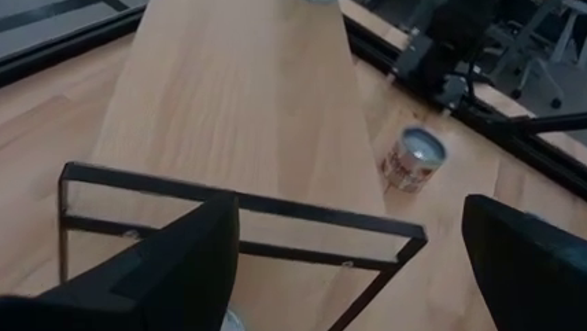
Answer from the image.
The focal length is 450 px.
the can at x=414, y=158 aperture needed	5.9 cm
